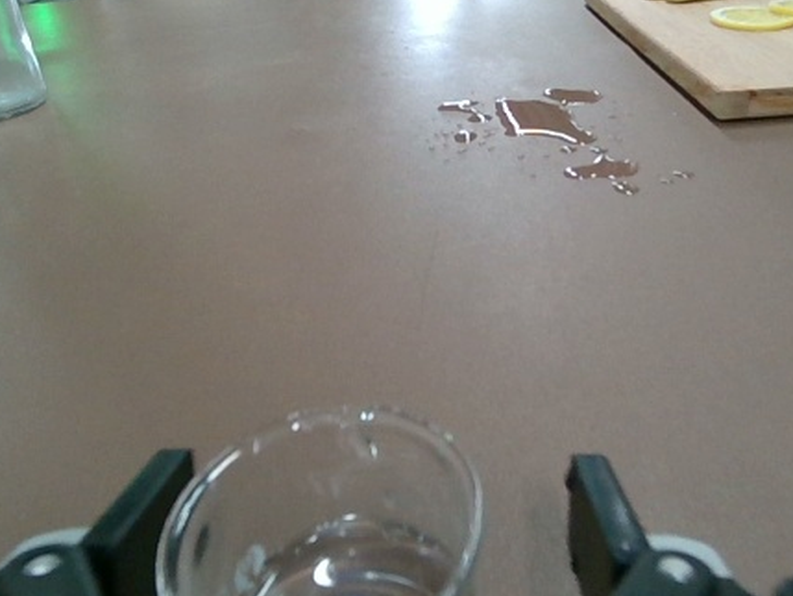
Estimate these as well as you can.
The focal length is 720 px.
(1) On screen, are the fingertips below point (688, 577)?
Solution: No
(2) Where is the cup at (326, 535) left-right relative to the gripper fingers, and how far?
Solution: Left by 0.014 m
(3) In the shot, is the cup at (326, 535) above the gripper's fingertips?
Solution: No
